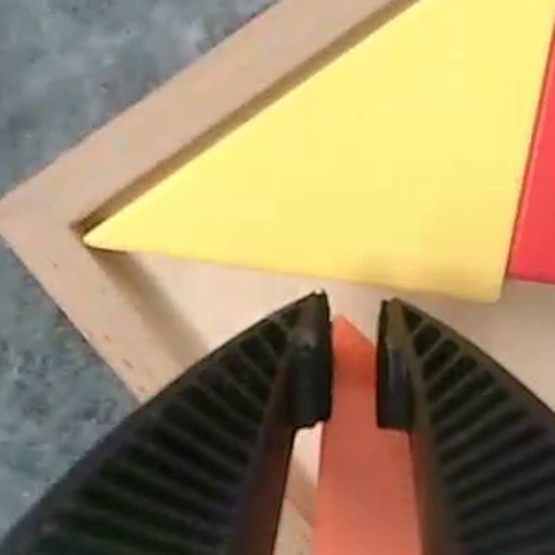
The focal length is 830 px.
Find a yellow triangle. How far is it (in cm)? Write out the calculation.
Position in the image: (381, 171)
Endpoints: (327, 65), (491, 298)
Size in pixels = √((491 − 327)² + (298 − 65)²) = 285 px
True size ≈ 4.8 cm
Depth = focal length × true size ÷ size in pixels = 830 × 4.8 ÷ 285 = 14.0 cm
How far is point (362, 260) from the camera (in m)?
0.140
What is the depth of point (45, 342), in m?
0.142
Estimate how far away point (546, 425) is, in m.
0.096
